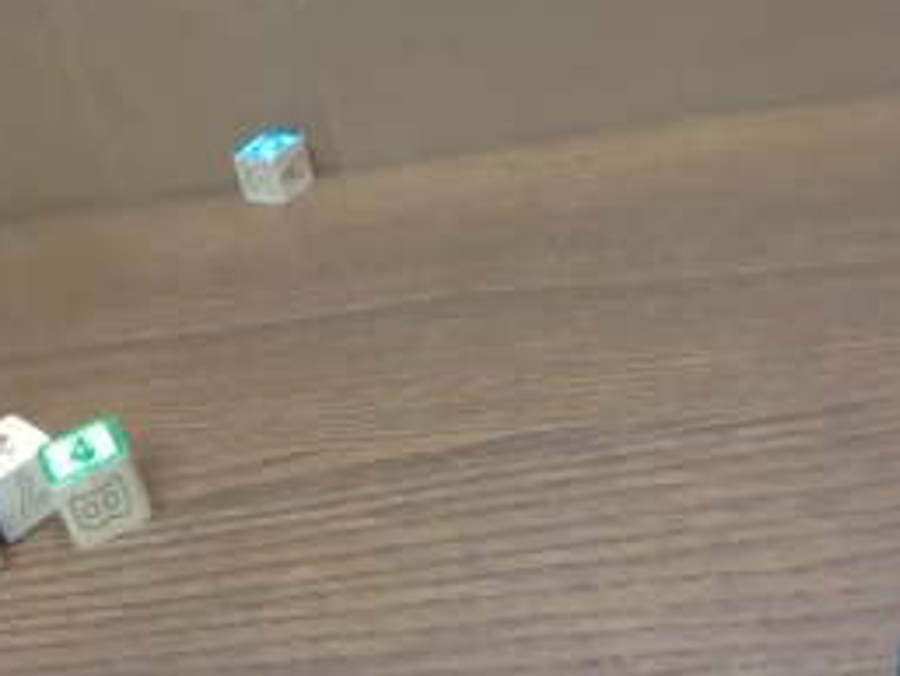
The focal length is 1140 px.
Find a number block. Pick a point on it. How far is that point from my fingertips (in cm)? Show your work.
Where the fingertips would meet: at (362, 633), depth ≈ 9.5 cm
Number block: at (89, 471), depth ≈ 39.5 cm
Ahead = object depth - fingertip depth = 39.5 - 9.5 = 30.0 cm
Right of the fingertips ≈ -9.6 cm
Down from the fingertips ≈ 5.4 cm
Total distance = sqrt(ahead^2 + right^2 + down^2) = sqrt(30.0^2 + (-9.6)^2 + 5.4^2) = 32.0 cm
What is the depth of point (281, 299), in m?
0.53
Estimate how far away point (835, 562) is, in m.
0.32
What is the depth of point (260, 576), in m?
0.37
